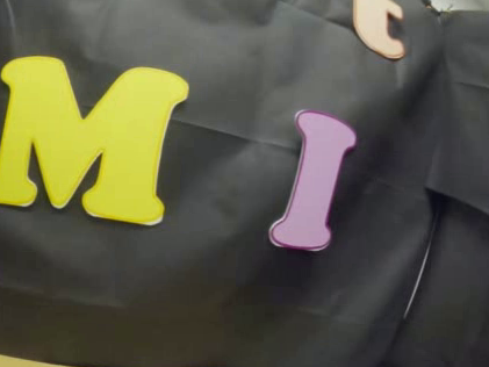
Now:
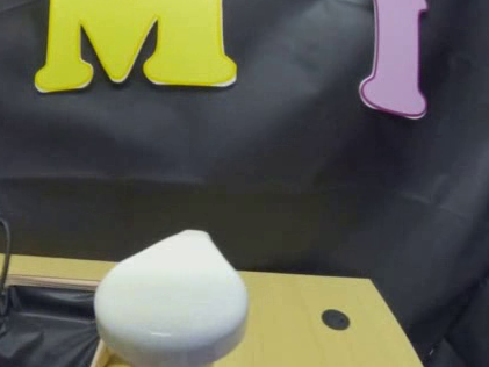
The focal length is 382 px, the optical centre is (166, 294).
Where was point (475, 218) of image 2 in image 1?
[369, 325]
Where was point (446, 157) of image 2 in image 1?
[346, 276]
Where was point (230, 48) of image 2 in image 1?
[162, 189]
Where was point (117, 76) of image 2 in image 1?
[58, 201]
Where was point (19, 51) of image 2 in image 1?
out of view
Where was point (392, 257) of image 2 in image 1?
[287, 360]
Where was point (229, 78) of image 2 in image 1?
[156, 218]
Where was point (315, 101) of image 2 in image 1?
[228, 243]
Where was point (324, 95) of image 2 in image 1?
[237, 238]
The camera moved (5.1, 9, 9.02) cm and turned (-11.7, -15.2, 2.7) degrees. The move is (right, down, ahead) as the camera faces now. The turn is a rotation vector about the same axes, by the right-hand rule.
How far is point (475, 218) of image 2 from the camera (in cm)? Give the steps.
In image 1: (369, 325)
Lens distortion: too large to triangulate
Depth: about 66.5 cm
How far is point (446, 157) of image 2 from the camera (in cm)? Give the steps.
In image 1: (346, 276)
Lens distortion: too large to triangulate
Depth: about 59.1 cm
